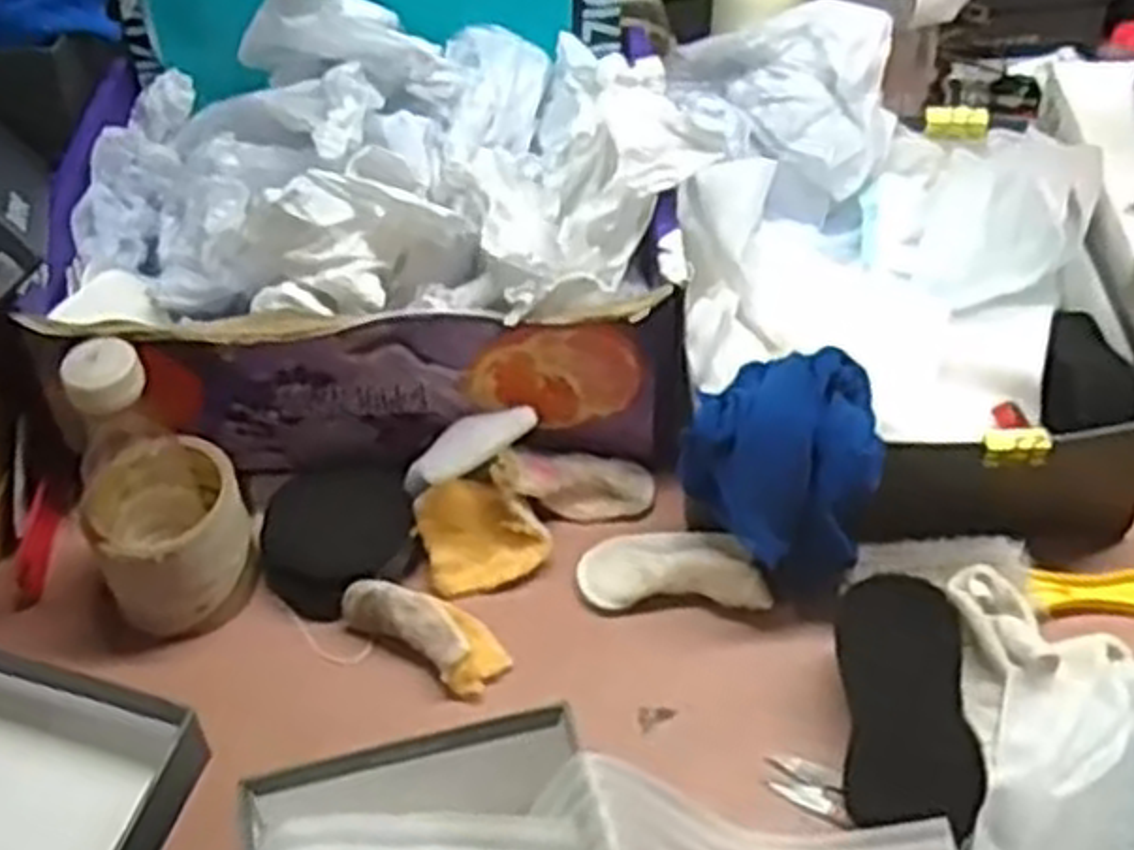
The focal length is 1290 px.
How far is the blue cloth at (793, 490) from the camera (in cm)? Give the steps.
Opposite edges: (795, 352), (793, 602)
True size ≈ 13.9 cm
Size in the image = √((795 - 793)² + (602 - 352)²) = 250 px
Depth = focal length × true size / size in the image = 1290 × 13.9 / 250 = 71.7 cm
